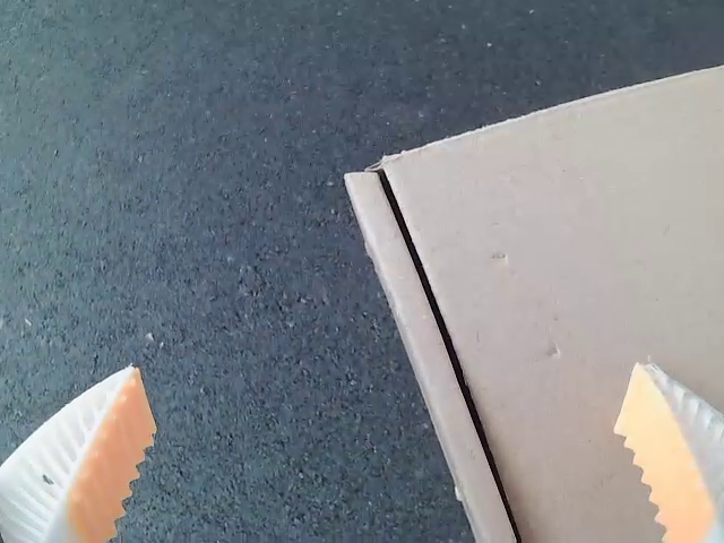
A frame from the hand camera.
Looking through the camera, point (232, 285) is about 0.21 m away.
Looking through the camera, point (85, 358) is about 0.21 m away.
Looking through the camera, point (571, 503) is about 0.11 m away.
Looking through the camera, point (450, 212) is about 0.12 m away.
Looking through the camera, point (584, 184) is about 0.12 m away.
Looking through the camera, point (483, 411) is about 0.11 m away.
